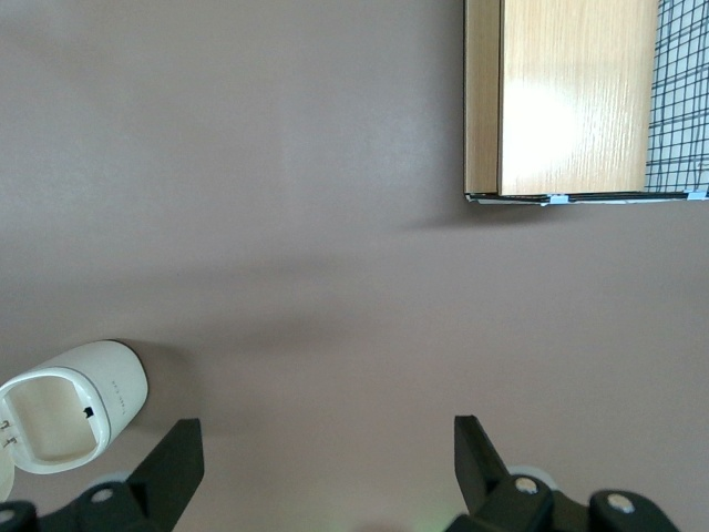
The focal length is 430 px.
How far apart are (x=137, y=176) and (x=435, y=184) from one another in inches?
16.54

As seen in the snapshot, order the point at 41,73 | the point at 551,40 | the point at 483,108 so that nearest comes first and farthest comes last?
the point at 551,40
the point at 483,108
the point at 41,73

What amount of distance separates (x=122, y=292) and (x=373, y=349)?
1.248 ft

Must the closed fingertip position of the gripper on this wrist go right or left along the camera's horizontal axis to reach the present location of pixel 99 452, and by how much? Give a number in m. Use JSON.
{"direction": "left", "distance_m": 0.308}

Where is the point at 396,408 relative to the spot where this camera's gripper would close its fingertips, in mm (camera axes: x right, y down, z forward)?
(66, 165, 504)

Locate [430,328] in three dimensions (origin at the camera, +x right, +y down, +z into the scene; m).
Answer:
(0.106, 0.092, 0.638)

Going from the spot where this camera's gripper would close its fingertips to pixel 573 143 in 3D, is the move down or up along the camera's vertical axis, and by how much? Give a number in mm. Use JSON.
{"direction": "up", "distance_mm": 184}

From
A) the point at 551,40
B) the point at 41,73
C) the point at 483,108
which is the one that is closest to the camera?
the point at 551,40

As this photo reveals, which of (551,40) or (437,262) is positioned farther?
(437,262)

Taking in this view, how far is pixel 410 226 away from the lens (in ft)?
2.011

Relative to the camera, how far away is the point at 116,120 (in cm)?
58.5

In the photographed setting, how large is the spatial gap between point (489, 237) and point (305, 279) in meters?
0.273

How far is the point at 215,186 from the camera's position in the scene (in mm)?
601

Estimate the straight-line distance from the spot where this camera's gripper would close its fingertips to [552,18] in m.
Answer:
0.457

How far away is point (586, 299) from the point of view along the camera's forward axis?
634 mm

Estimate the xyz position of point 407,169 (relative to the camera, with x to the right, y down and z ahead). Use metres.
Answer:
(0.067, -0.138, 0.600)

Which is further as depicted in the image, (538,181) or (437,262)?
(437,262)

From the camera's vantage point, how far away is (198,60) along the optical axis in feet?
1.884

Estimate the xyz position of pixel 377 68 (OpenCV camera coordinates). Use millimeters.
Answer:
(24, -271, 578)

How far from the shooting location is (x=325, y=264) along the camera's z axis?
2.035 feet

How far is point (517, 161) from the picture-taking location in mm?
448

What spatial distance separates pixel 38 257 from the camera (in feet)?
2.013

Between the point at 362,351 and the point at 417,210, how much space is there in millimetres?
225

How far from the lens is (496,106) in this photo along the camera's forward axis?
453 millimetres

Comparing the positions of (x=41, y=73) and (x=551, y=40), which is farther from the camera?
(x=41, y=73)

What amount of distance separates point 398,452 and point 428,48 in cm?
59.9

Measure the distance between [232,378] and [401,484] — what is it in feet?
1.046
